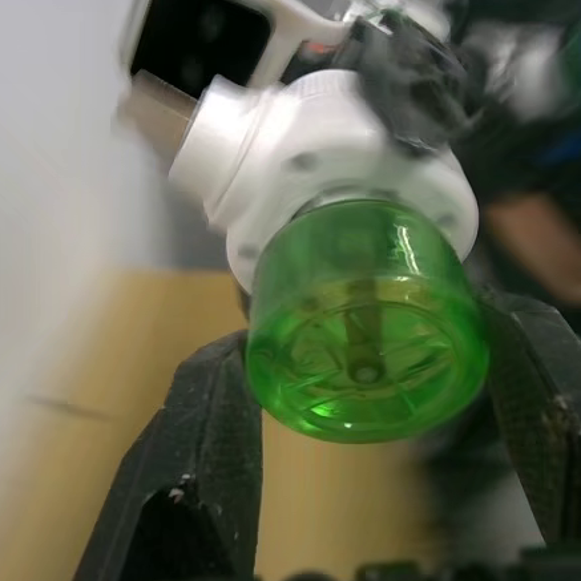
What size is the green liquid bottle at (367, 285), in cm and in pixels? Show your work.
Real size ≈ 4.7 cm
Edges: (367, 201), (367, 442)
Size in pixels = 442 - 201 = 241 px
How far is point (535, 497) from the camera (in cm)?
7.2
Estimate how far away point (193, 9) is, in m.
0.154
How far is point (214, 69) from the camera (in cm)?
16.4
